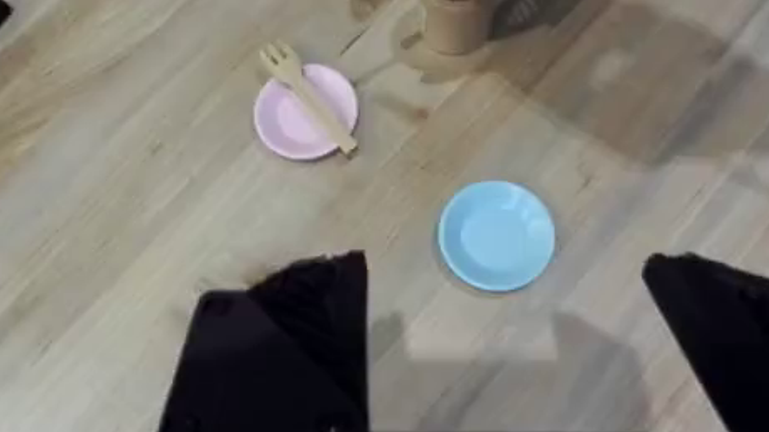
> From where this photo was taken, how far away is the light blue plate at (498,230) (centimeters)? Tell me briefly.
42.9 cm from the camera.
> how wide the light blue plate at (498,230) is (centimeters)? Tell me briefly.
Around 7.9 cm across.
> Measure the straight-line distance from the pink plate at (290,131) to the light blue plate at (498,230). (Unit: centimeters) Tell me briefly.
Around 17.3 cm.
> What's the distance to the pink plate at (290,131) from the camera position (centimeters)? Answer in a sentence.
It's roughly 46.7 cm from the lens.
